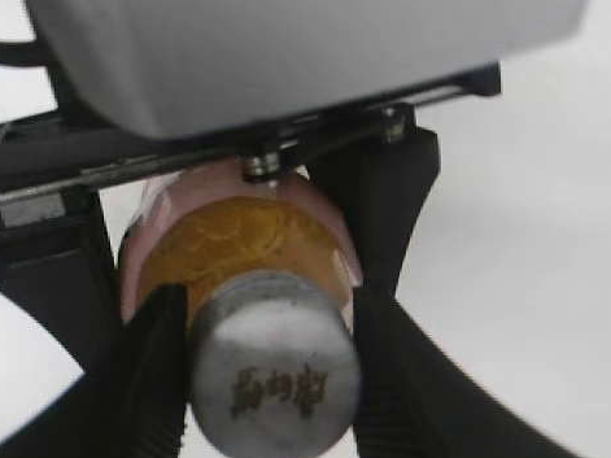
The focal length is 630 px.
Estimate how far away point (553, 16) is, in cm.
7.9
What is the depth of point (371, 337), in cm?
10.0
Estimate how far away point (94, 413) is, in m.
0.08
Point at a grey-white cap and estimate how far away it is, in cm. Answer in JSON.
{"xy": [274, 392], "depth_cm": 9.9}
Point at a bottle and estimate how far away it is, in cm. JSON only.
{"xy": [263, 258], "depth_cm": 13.0}
